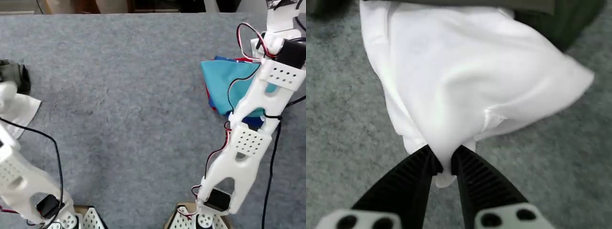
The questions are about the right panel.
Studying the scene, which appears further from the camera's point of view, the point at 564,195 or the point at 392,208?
the point at 564,195

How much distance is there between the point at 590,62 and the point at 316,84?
0.234 m

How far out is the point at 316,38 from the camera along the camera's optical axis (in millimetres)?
176

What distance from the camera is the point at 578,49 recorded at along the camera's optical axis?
180 millimetres

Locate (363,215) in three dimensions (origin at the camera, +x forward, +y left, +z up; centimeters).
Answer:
(7.4, 3.0, -3.5)

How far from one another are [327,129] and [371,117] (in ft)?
0.144

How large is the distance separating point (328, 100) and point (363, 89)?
0.111 ft

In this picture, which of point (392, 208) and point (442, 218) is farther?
point (442, 218)

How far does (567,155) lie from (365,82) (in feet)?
0.651

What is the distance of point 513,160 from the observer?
0.696 feet

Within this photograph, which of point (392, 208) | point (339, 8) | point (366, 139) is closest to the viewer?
point (392, 208)

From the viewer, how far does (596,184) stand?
0.220 metres

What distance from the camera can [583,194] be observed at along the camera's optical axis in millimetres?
224

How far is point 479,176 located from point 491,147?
0.113 meters

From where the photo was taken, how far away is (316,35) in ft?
0.576

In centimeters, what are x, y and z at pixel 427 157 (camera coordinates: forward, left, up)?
(11.3, 1.3, -2.4)

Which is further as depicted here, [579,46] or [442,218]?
[442,218]

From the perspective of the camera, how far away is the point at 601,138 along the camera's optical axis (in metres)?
0.204

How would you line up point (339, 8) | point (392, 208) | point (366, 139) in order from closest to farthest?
point (392, 208), point (339, 8), point (366, 139)

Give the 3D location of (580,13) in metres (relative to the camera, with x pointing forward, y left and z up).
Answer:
(0.167, -0.098, 0.076)

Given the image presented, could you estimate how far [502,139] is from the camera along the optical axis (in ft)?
0.672

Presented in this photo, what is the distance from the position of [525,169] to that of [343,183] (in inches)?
7.17

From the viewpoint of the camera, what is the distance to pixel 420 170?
0.337 feet
